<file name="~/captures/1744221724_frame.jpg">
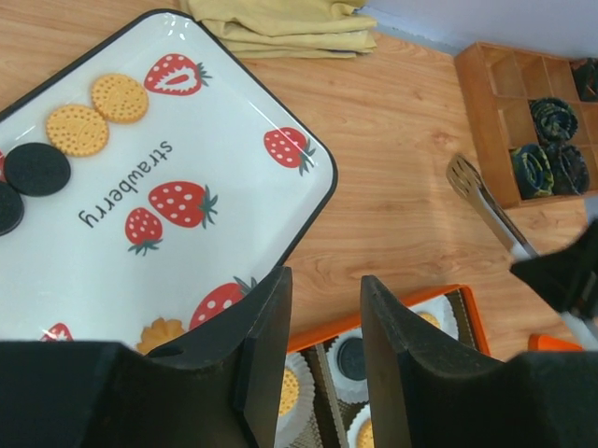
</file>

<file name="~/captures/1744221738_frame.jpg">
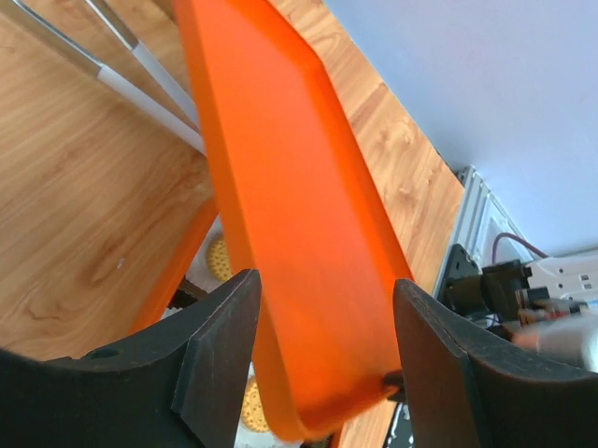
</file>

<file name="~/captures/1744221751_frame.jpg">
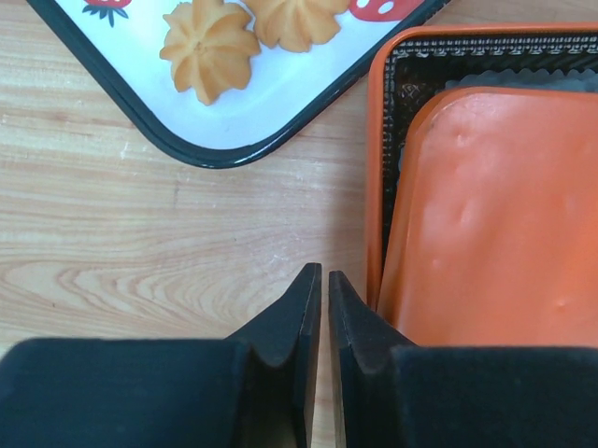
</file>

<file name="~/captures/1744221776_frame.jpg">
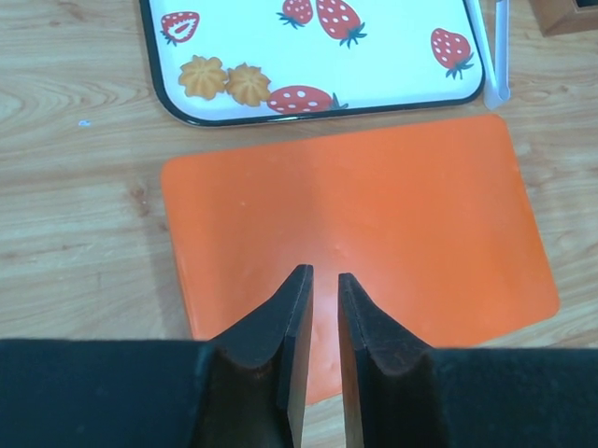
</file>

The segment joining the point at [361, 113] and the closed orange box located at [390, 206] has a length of 0.131m.
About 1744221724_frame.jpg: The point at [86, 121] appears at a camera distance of 0.371m.
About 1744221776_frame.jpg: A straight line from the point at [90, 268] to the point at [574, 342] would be 0.497m long.
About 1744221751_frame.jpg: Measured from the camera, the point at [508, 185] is 0.140m away.
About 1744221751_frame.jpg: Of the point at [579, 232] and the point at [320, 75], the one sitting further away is the point at [320, 75].
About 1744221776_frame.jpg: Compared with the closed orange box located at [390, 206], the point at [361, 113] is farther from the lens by 0.083m.
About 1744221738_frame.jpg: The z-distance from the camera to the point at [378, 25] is 0.698m.
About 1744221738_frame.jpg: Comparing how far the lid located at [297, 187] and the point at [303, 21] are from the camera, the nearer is the lid located at [297, 187].
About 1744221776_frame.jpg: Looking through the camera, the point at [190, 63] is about 0.384m away.
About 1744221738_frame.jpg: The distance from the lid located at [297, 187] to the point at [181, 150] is 0.183m.
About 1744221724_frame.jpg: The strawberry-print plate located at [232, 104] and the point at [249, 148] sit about 0.053m from each other.
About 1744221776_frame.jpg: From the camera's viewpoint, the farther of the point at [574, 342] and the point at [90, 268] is the point at [574, 342].
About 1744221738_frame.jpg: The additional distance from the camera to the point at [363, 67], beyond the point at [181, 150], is 0.249m.
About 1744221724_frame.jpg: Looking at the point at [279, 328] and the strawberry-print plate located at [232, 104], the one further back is the strawberry-print plate located at [232, 104].
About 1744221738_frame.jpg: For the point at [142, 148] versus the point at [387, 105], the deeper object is the point at [387, 105].
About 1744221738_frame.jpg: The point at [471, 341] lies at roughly 0.080m from the camera.
